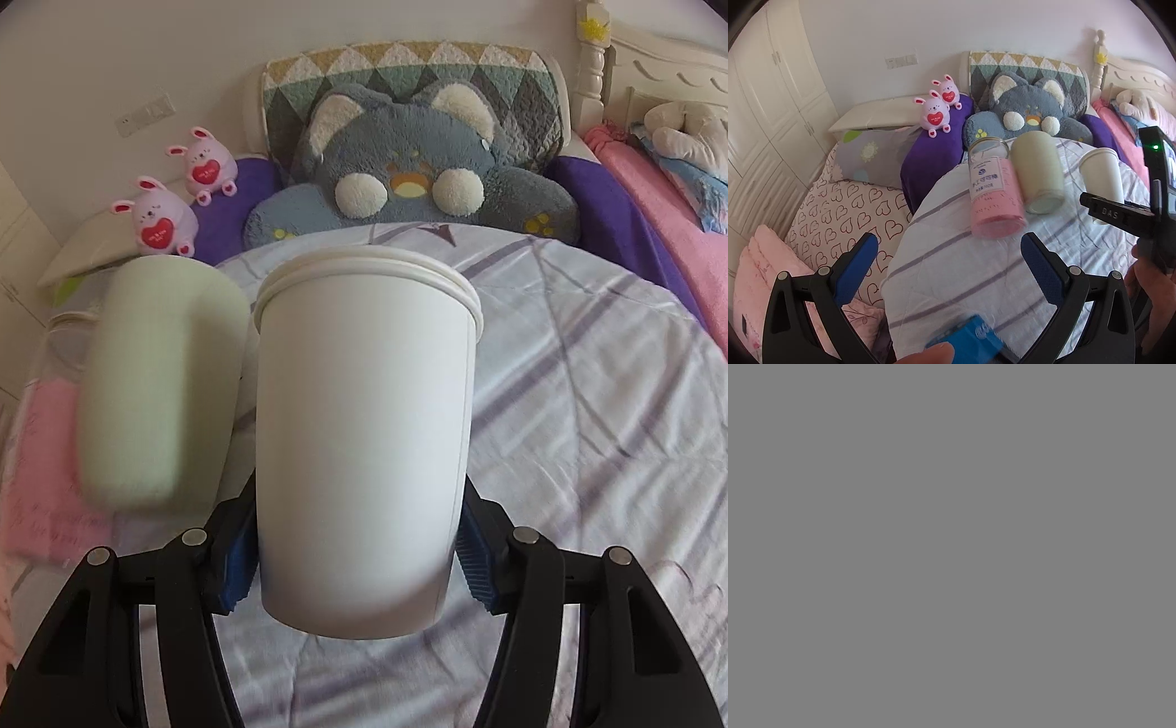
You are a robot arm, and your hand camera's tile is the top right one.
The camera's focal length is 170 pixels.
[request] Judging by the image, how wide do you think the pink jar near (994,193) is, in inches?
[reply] 2.4
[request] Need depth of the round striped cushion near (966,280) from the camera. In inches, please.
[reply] 7.2
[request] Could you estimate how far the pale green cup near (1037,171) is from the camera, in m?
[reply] 0.200
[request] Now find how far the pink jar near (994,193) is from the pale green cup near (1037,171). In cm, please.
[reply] 7.1
